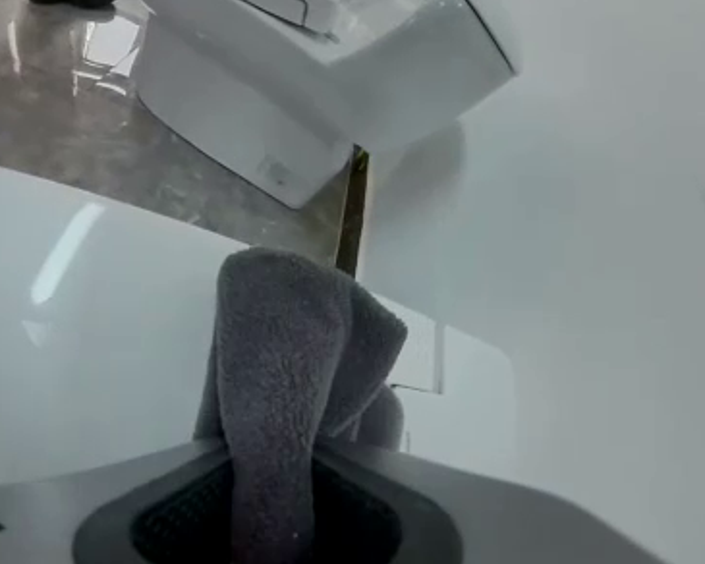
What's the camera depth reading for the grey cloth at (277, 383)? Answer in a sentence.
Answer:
The camera is 9.1 cm from the grey cloth at (277, 383).
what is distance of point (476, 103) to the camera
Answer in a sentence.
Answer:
It's roughly 45.4 cm from the lens.
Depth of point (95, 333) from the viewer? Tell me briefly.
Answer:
Looks like 7.2 cm.
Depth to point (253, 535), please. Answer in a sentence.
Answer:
The depth is 7.2 cm.
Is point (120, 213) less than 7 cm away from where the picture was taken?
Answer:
nope
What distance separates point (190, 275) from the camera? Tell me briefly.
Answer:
10.1 cm from the camera.
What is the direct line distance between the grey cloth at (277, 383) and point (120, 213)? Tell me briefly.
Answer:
About 8.8 cm apart.
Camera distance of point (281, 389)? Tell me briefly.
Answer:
Roughly 9.1 cm from the viewpoint.
